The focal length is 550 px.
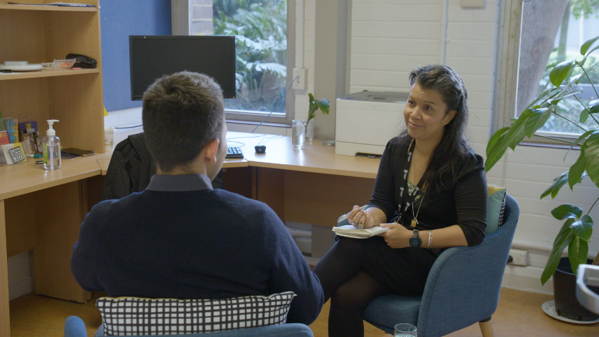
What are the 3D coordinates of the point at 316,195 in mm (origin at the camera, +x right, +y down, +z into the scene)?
(100, 162, 3309)

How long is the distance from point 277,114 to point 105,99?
3.59 ft

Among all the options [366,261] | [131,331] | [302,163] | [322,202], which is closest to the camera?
[131,331]

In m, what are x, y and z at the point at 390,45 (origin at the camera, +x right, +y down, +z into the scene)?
(0.52, -0.70, 3.16)

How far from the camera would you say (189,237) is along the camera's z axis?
1.11m

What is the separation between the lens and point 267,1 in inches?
142

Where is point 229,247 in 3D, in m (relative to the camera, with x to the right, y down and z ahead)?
(-0.14, 0.16, 1.13)

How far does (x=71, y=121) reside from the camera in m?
2.86

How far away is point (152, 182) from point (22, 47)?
196 centimetres

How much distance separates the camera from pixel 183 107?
1157mm

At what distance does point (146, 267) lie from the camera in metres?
1.12

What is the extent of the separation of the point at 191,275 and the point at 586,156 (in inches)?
70.0

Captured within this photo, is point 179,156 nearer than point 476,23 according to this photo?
Yes

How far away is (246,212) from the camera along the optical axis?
1.15 m

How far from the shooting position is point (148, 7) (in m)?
3.64

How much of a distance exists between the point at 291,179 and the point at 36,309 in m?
1.54

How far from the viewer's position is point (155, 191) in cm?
116

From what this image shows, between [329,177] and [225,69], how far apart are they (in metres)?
0.86

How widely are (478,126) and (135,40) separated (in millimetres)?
1873

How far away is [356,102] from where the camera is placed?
9.09ft

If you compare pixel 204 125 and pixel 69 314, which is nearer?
pixel 204 125

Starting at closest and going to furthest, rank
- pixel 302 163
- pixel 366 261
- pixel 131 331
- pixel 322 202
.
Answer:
pixel 131 331
pixel 366 261
pixel 302 163
pixel 322 202

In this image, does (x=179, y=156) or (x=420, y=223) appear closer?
(x=179, y=156)
